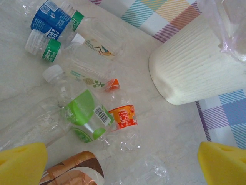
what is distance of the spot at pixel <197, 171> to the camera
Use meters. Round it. 0.47 m
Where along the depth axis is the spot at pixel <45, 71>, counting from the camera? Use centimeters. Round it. 24 cm
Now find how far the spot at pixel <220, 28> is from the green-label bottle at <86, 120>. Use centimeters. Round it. 33 cm
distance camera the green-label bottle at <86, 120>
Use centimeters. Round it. 24 cm
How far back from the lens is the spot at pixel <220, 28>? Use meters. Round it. 0.32 m
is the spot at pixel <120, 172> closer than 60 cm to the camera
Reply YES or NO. YES
